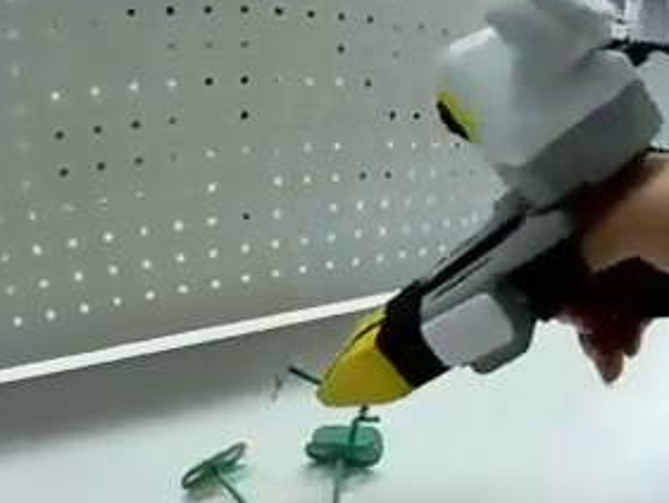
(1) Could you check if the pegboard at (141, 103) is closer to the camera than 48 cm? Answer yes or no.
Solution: Yes.
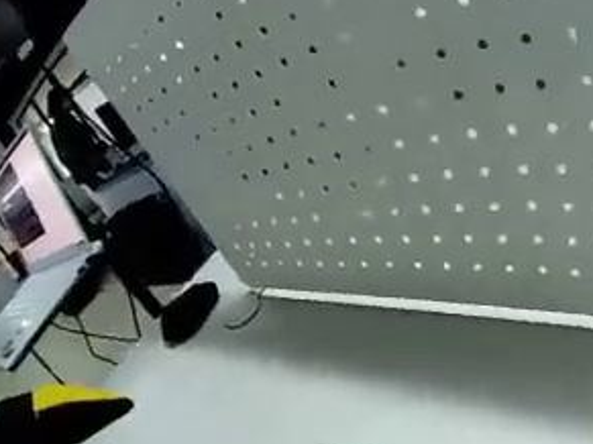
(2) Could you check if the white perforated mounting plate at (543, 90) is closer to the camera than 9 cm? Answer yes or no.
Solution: No.
